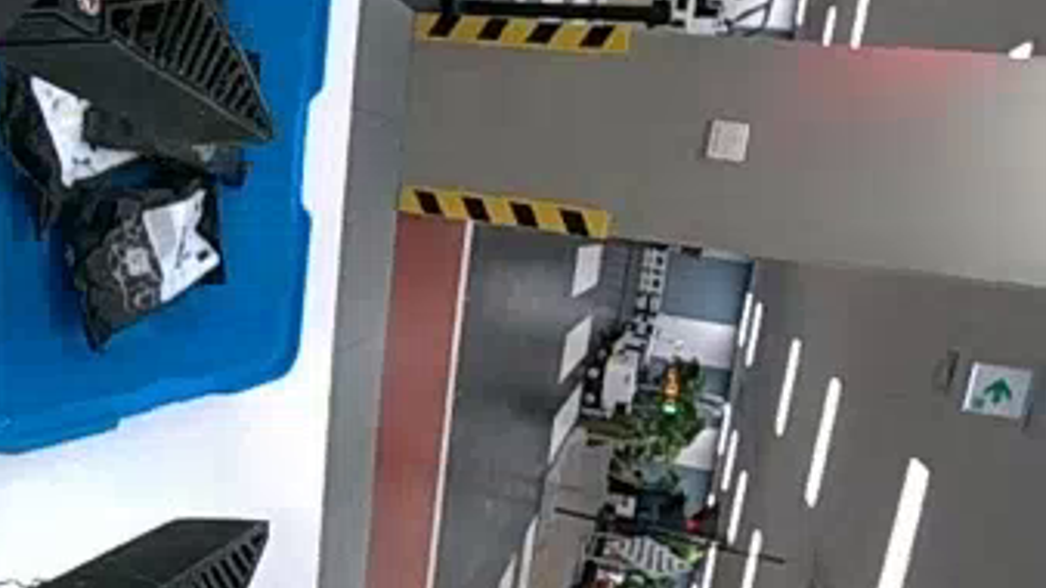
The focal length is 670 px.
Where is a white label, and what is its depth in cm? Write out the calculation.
Position in the image: (998, 388)
Edges: (994, 417), (1002, 365)
Size in the image = √((1002 − 994)² + (417 − 365)²) = 53 px
Actual size ≈ 23.5 cm
Depth = focal length × actual size / size in the image = 670 × 23.5 / 53 = 297.1 cm
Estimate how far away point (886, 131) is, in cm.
211.1
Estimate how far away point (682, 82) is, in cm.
224.9
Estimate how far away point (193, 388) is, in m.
0.398
